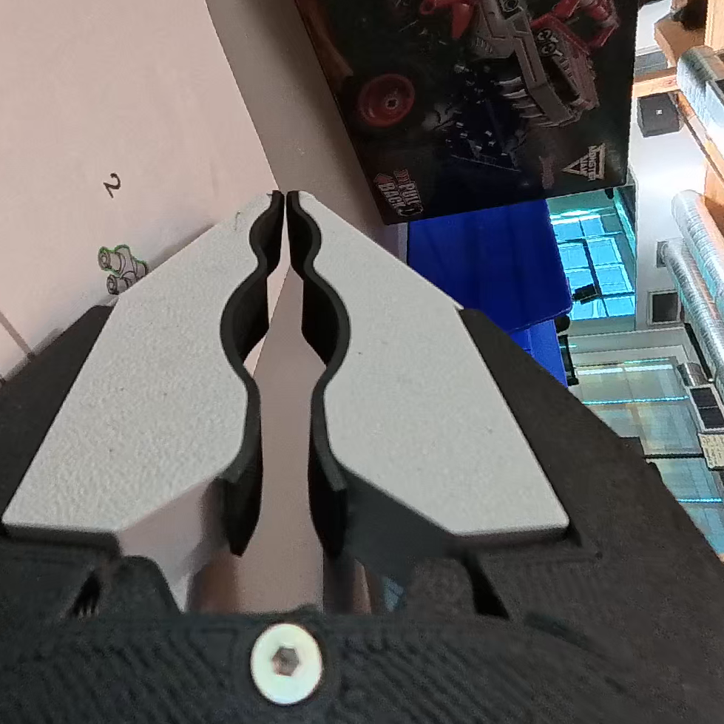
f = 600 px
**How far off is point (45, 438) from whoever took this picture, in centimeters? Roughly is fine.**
7

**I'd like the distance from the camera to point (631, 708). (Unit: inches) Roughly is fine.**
2

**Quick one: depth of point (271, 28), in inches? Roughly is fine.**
8

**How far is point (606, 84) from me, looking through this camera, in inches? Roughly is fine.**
11

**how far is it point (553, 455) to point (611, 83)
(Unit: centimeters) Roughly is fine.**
27

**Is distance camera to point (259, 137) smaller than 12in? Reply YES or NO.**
YES

